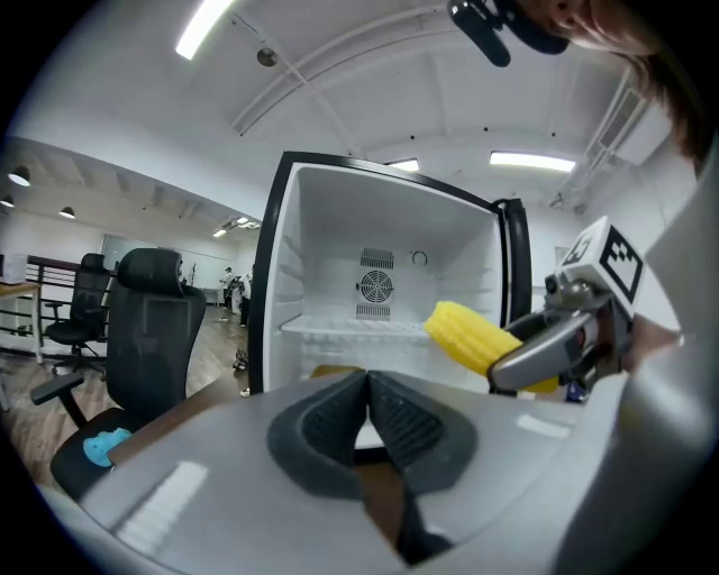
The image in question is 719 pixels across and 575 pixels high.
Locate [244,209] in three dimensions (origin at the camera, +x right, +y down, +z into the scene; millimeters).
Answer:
(-2021, -1315, 2410)

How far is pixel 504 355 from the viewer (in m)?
0.104

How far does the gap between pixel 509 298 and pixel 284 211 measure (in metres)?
0.400

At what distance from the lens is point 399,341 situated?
43.6 cm

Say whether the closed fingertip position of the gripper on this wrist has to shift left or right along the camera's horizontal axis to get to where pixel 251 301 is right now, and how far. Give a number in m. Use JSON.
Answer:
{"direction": "left", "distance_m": 0.149}

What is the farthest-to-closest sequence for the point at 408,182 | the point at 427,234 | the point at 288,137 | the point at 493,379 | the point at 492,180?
the point at 492,180 > the point at 288,137 > the point at 427,234 > the point at 408,182 > the point at 493,379

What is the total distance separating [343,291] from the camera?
1.385ft

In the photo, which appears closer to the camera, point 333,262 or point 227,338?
point 333,262

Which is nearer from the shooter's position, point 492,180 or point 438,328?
point 438,328

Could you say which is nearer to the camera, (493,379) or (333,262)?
(493,379)

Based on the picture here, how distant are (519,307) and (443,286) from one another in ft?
0.699

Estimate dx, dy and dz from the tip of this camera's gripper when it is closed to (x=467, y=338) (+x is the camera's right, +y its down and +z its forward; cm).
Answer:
(8.1, -0.9, 1.6)

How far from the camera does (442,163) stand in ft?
7.816

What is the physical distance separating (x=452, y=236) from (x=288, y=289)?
0.383 metres

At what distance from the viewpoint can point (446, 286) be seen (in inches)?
16.48

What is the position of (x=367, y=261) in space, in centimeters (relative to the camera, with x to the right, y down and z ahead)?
(1.4, -6.5, 43.9)

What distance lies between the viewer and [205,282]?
365.8cm

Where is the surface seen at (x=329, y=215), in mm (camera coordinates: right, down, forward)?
(-68, -147, 332)

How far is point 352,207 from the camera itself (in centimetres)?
30.6

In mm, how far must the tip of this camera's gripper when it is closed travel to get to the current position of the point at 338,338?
317

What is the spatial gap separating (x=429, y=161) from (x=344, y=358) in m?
3.289

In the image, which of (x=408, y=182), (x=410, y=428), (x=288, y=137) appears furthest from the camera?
(x=288, y=137)

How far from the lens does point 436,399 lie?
0.059 m

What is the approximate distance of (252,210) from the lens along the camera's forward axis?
2.530 metres

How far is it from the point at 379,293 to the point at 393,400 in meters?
0.363

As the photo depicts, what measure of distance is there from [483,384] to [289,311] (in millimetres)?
383

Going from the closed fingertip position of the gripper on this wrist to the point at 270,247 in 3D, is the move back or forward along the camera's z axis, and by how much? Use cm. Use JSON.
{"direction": "forward", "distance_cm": 9.0}
